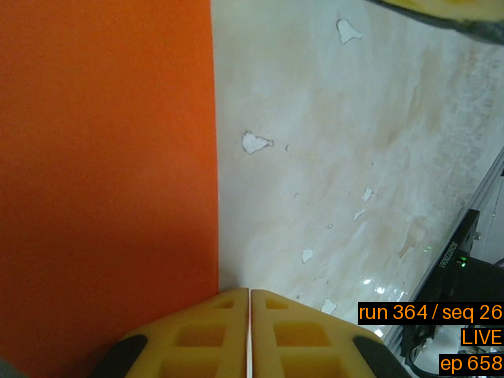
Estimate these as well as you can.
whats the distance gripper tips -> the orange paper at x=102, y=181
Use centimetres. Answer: 5.9 cm.
